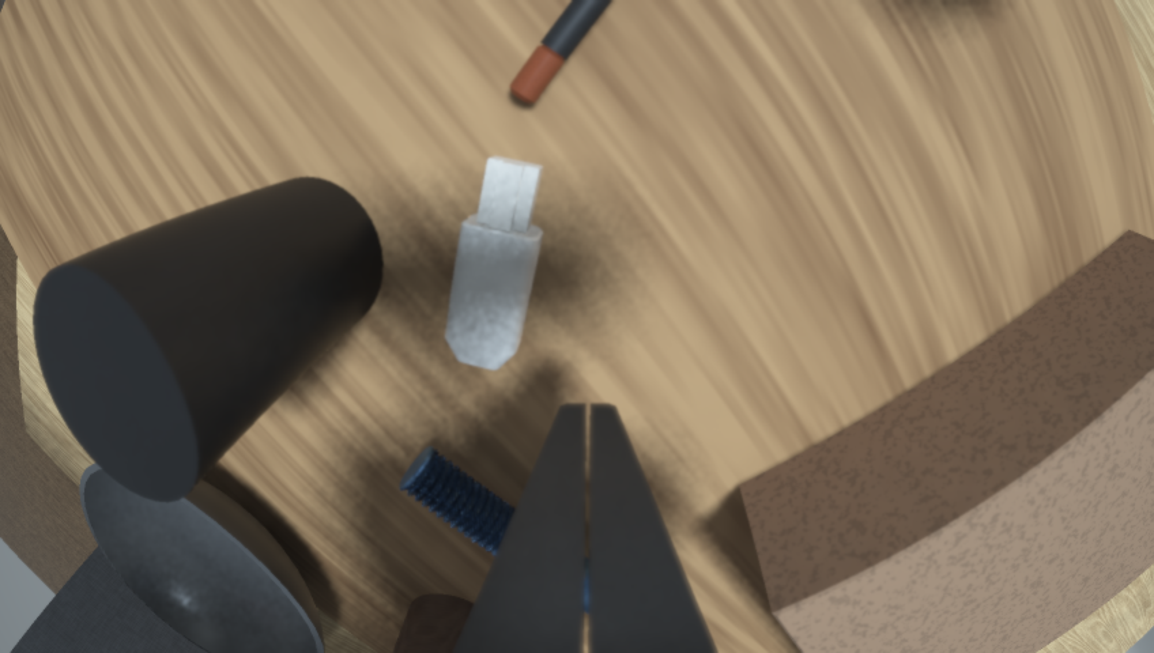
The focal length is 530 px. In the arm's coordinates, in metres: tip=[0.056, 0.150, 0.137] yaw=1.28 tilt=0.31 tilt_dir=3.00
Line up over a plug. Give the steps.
Plug: at (496, 267)
Going straight down, the gripper lands at: (597, 312)
Error right in the picture ~ -0.023 m
Error up in the picture ~ 0.016 m
Picture right, in the arm's axes = (cos(yaw), sin(yaw)) = (cos(1.28), sin(1.28)) = (0.287, 0.958)
Picture up, in the arm's axes = (-sin(yaw), cos(yaw)) = (-0.958, 0.287)
Move = error right * picture right + error up * picture up = -0.023 * (0.287, 0.958) + 0.016 * (-0.958, 0.287) = (-0.022, -0.017) m
Target = tip + move = (0.056, 0.150) + (-0.022, -0.017) = (0.034, 0.133) m
Length of the move = sqrt((-0.022)**2 + (-0.017)**2) = 0.028 m
Already lined up (within 0.02 m)? 0.028 >= 0.02, so no
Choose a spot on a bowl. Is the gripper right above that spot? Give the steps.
Bowl: at (203, 567)
Going straight down, the gripper lands at: (597, 312)
Error right in the picture ~ -0.187 m
Error up in the picture ~ -0.134 m
Picture right, in the arm's axes = (cos(yaw), sin(yaw)) = (cos(1.28), sin(1.28)) = (0.287, 0.958)
Picture up, in the arm's axes = (-sin(yaw), cos(yaw)) = (-0.958, 0.287)
Move = error right * picture right + error up * picture up = -0.187 * (0.287, 0.958) + (-0.134) * (-0.958, 0.287) = (0.075, -0.218) m
Target = tip + move = (0.056, 0.150) + (0.075, -0.218) = (0.131, -0.068) m
Length of the move = sqrt(0.075**2 + (-0.218)**2) = 0.231 m
Lined up (within 0.02 m)? 0.231 >= 0.02, so no
